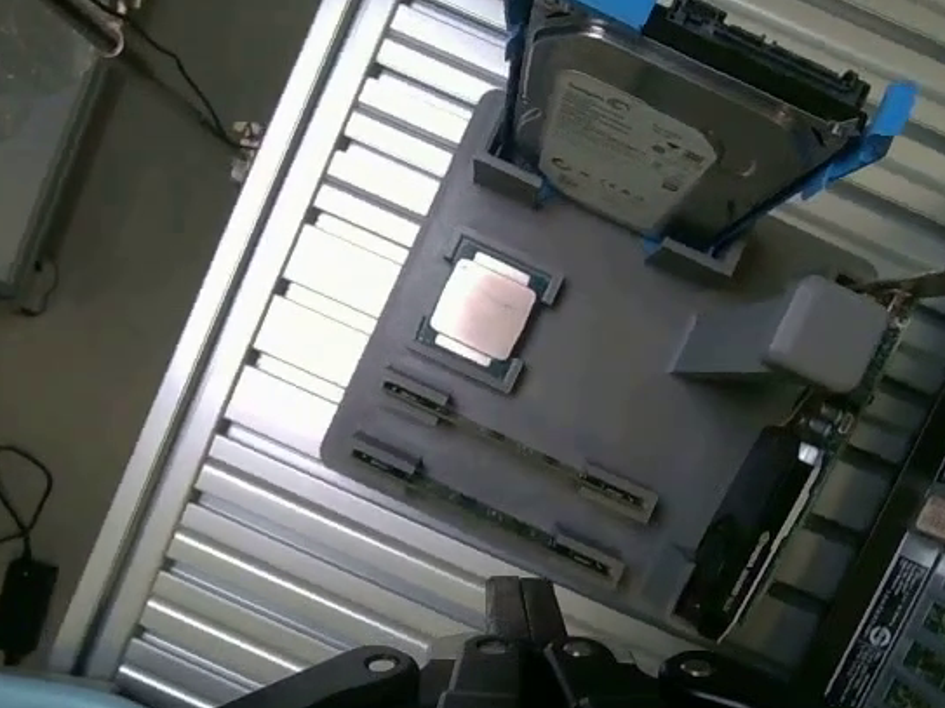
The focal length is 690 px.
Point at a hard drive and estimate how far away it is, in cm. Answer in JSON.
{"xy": [656, 129], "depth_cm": 22.8}
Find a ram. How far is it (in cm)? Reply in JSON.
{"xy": [488, 508], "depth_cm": 34.5}
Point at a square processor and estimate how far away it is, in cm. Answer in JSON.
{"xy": [481, 308], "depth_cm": 32.8}
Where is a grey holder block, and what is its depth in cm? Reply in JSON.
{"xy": [731, 343], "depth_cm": 26.6}
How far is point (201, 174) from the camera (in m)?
1.20
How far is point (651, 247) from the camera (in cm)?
33.4
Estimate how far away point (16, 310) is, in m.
1.20
